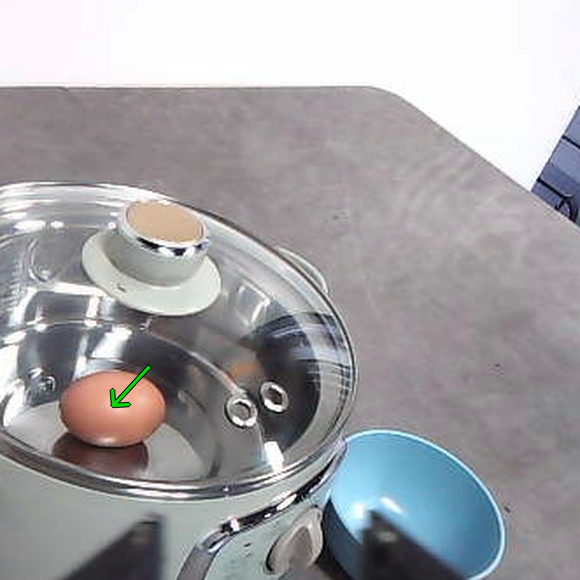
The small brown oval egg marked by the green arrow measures 62 mm across.
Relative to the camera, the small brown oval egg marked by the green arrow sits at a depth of 459 mm.
